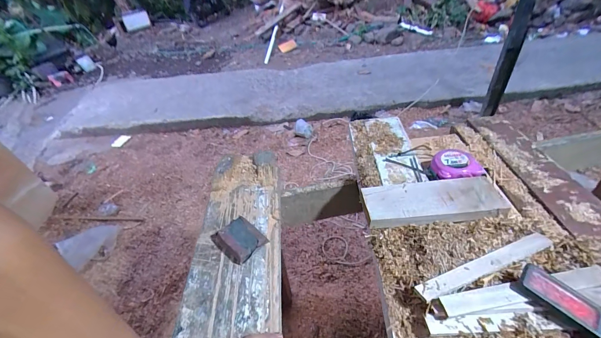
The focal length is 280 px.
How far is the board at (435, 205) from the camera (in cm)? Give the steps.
Edges: (363, 209), (504, 196)
Real size ≈ 24.4 cm
Size in the image = √((504 - 363)² + (209 - 196)²) = 142 px
Distance from the camera = focal length × real size / size in the image = 280 × 24.4 / 142 = 48.1 cm
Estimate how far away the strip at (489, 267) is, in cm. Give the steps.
Edges: (419, 295), (547, 237)
Real size ≈ 19.6 cm
Size in the image = √((547 - 419)² + (295 - 237)²) = 141 px
Distance from the camera = focal length × real size / size in the image = 280 × 19.6 / 141 = 38.9 cm
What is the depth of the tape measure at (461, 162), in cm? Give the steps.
Edges: (430, 167), (479, 163)
Real size ≈ 9.8 cm
Size in the image = √((479 - 430)² + (167 - 163)²) = 49 px
Distance from the camera = focal length × real size / size in the image = 280 × 9.8 / 49 = 56.0 cm
